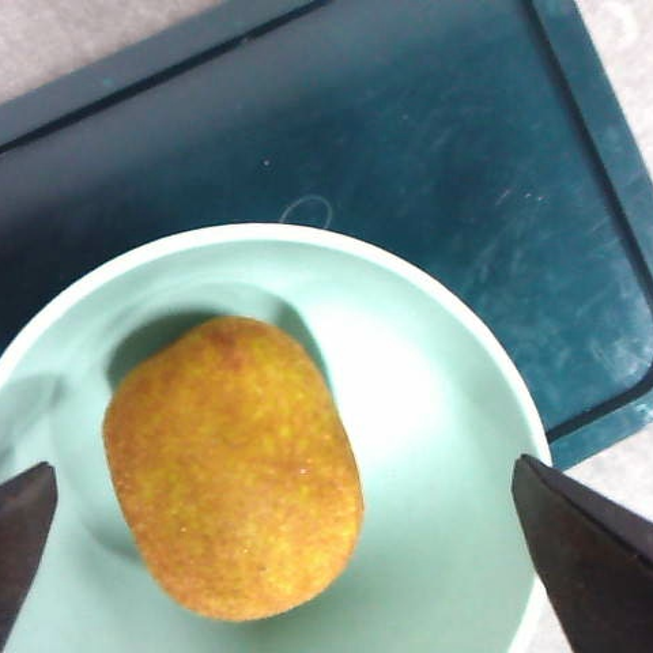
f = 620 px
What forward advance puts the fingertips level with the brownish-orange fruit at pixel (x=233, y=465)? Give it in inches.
0.5 inches.

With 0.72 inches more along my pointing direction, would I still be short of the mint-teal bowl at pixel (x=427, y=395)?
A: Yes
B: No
A: Yes

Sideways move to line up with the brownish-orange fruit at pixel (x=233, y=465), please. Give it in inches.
Left: 0.5 inches.

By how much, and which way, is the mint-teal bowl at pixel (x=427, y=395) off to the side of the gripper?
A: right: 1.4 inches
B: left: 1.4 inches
A: right: 1.4 inches

